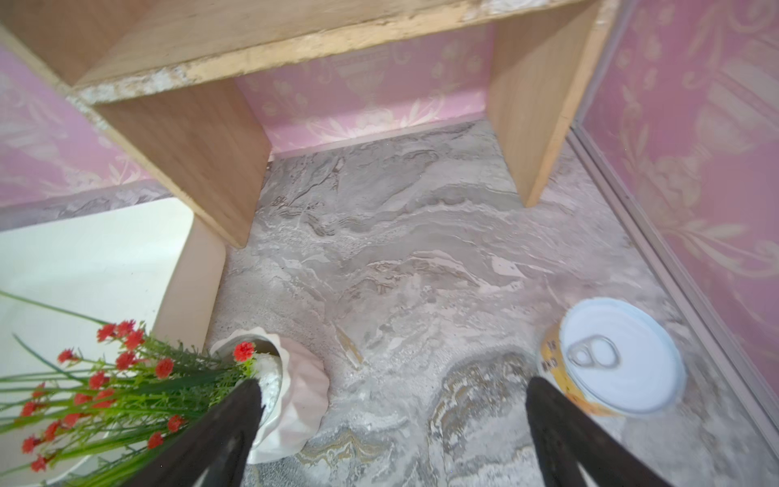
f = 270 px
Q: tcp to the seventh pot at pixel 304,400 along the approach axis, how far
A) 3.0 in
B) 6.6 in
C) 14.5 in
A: A
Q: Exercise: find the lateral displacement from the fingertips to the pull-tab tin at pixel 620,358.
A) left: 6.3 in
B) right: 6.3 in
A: B
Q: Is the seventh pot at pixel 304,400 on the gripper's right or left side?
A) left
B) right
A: A
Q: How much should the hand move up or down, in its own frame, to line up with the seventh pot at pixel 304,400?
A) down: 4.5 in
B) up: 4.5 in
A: A
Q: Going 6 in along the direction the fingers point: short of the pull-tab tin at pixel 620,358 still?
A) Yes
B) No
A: B
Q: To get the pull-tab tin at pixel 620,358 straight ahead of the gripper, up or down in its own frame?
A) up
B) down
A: B
